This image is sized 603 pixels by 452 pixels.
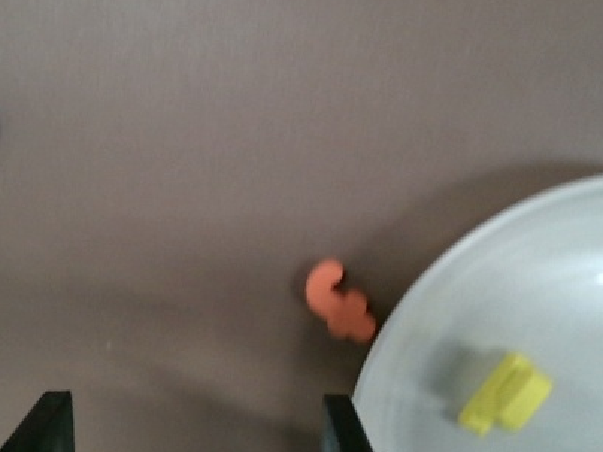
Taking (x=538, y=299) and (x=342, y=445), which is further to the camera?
(x=538, y=299)

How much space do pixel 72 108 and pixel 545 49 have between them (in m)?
0.170

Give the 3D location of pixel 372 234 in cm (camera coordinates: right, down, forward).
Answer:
(2.5, 0.3, 21.5)

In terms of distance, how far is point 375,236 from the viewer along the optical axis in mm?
216

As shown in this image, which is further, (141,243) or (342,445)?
(141,243)

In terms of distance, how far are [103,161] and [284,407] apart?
0.378 feet

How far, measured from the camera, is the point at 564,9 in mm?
209

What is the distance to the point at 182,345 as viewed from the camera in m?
0.217

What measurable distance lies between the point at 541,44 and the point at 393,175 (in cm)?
6.9

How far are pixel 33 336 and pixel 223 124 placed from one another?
10.9 cm

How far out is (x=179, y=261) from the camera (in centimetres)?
21.2

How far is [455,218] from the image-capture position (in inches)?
8.53

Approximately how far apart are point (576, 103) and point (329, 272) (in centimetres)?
10.6

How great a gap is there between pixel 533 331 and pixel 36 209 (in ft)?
0.620

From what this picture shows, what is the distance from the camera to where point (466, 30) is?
0.681 ft

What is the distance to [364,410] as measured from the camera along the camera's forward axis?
0.201 metres

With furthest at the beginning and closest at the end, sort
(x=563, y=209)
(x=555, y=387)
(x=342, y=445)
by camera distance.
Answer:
(x=555, y=387), (x=563, y=209), (x=342, y=445)

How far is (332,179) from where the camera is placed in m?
0.212

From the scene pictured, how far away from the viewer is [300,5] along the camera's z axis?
20.2 centimetres

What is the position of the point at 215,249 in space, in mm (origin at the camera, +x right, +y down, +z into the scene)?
(-32, 9, 213)

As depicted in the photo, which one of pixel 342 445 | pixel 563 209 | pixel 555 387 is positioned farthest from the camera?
pixel 555 387

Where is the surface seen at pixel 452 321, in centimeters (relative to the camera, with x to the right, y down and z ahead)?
(5.4, 3.4, 21.6)
